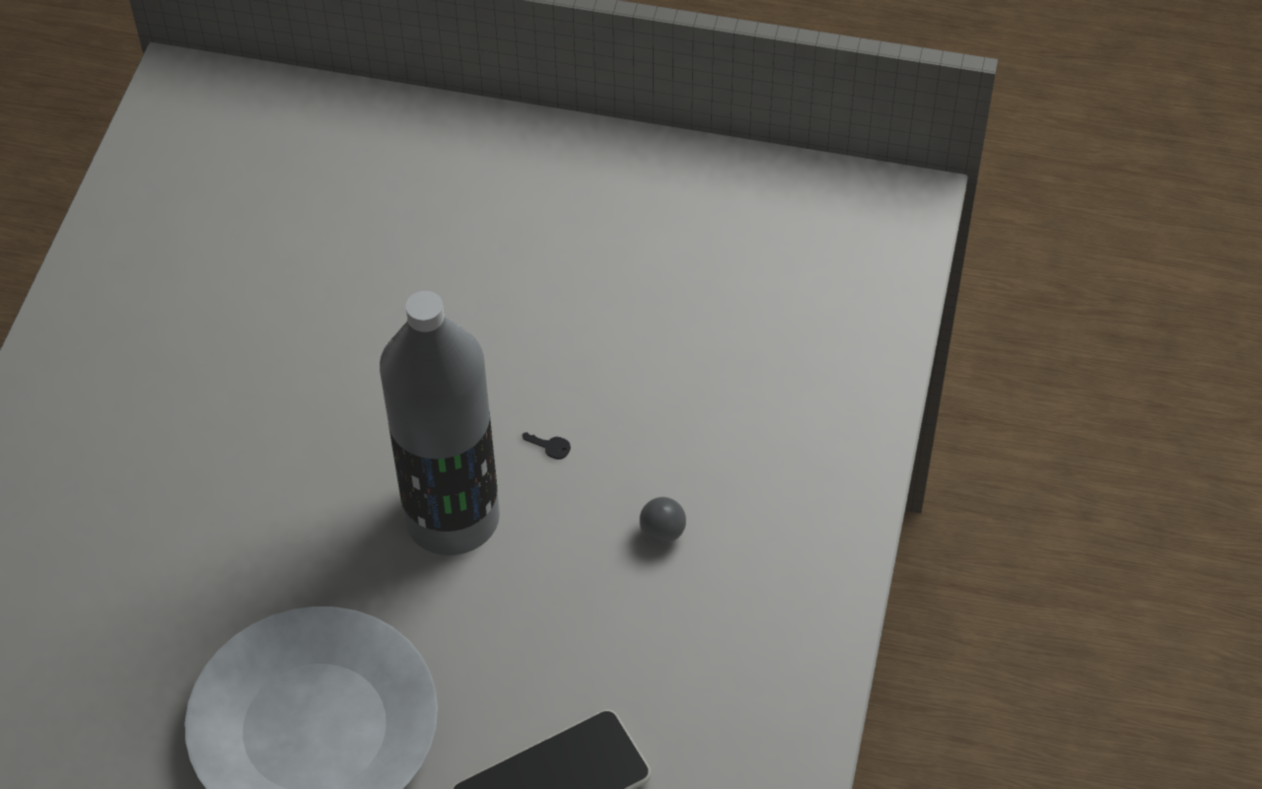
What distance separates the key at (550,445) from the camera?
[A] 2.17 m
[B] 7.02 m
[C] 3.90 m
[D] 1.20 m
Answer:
A
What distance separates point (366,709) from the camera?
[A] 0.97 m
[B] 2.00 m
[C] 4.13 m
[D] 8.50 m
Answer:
B
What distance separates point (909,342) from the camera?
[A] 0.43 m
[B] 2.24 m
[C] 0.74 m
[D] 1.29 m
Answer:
B
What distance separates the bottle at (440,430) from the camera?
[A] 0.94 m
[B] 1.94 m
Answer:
B
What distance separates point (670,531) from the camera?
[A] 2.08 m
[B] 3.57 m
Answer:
A
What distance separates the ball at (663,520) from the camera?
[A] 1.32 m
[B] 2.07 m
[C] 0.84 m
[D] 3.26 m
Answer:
B
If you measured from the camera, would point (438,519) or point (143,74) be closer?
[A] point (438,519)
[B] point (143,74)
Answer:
A
